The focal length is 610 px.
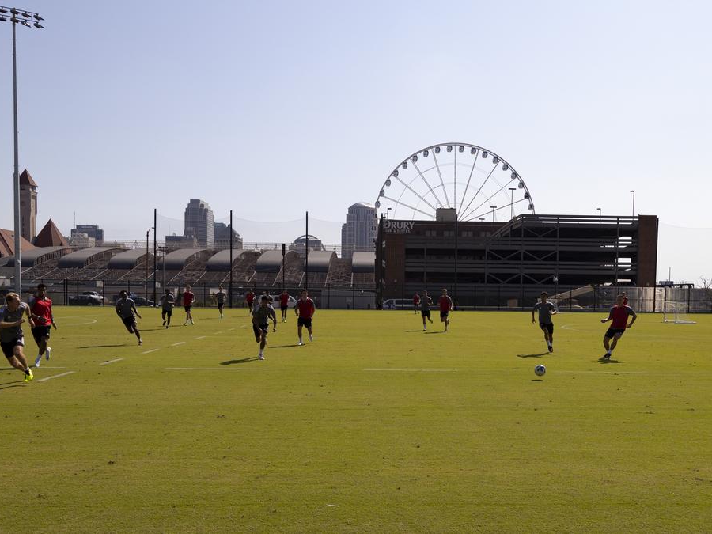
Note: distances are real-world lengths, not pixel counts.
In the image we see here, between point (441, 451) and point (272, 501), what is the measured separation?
2.39 metres

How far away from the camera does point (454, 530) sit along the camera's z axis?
488 cm

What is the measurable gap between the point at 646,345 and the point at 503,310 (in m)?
40.5

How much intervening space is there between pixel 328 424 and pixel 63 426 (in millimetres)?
3630

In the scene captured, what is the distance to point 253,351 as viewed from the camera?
18.5 m

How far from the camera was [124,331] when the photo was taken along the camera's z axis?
26.9 metres

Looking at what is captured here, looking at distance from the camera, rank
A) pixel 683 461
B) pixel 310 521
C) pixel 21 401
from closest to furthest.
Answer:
pixel 310 521 → pixel 683 461 → pixel 21 401

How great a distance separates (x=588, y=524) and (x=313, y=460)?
3021 mm

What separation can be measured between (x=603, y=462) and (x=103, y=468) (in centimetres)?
542

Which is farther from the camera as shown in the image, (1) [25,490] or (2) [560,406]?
(2) [560,406]

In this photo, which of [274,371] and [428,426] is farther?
[274,371]

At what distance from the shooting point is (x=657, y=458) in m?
6.73

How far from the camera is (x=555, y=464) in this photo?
21.4 ft

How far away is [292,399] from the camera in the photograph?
10.4 m

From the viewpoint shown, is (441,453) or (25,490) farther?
(441,453)

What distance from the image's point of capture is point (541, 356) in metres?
17.3

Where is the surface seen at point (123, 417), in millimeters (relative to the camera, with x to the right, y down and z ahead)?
(-3412, 2211, 9108)

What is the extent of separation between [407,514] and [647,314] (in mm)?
56349

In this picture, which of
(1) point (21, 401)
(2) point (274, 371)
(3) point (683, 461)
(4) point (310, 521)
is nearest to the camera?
(4) point (310, 521)

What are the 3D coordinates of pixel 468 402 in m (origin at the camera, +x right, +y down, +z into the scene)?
(1.90, 2.28, 10.14)

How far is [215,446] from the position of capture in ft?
24.3

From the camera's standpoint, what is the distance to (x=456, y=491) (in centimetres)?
576

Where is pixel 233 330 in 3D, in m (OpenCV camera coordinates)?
(-5.62, 2.93, 28.37)
